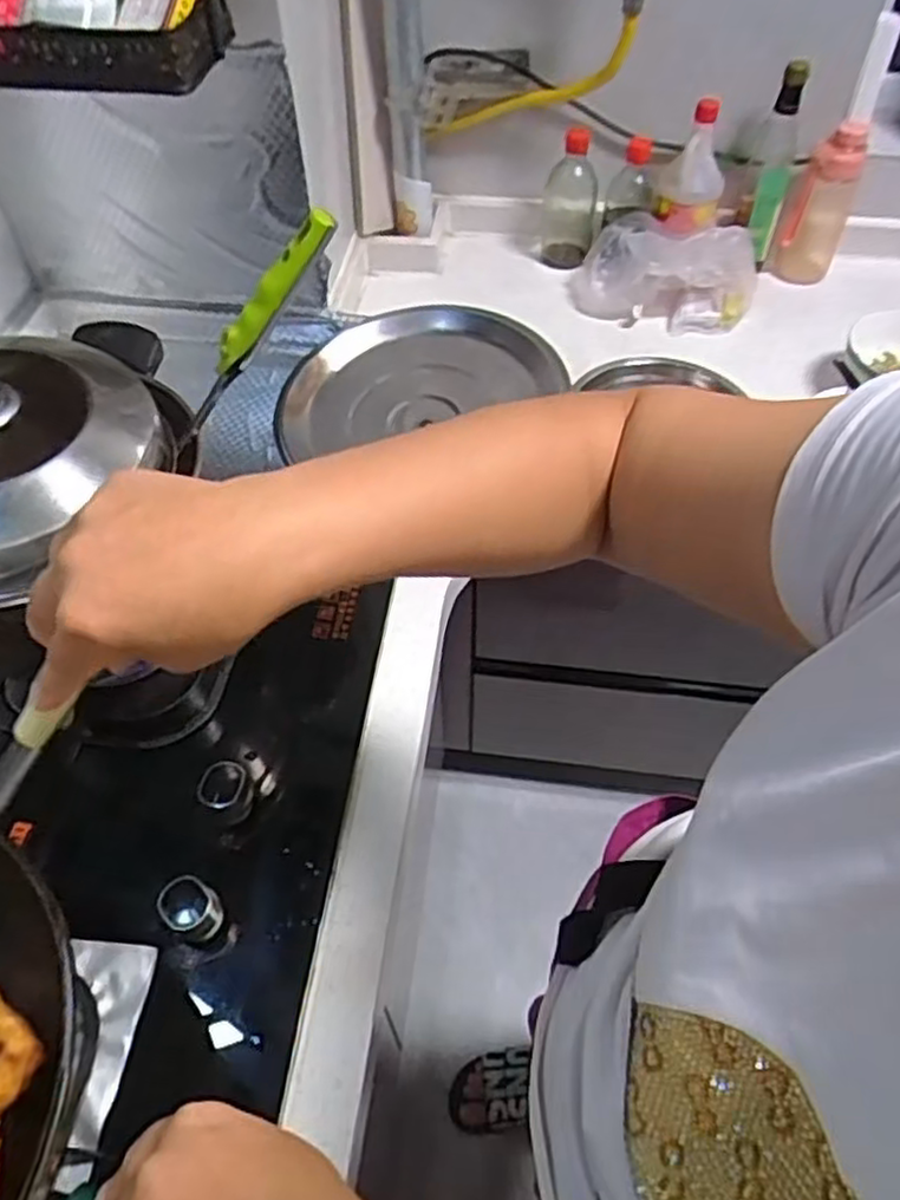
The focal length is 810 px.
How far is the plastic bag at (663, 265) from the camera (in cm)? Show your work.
Opposite edges: (573, 274), (752, 299)
Real size ≈ 27.0 cm
Size in the image = √((752 − 573)² + (299 − 274)²) = 181 px
Depth = focal length × real size / size in the image = 810 × 27.0 / 181 = 120.8 cm
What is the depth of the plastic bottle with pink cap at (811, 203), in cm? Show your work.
Opposite edges: (847, 120), (792, 284)
Real size ≈ 25.5 cm
Size in the image = √((847 − 792)² + (284 − 120)²) = 173 px
Depth = focal length × real size / size in the image = 810 × 25.5 / 173 = 119.4 cm
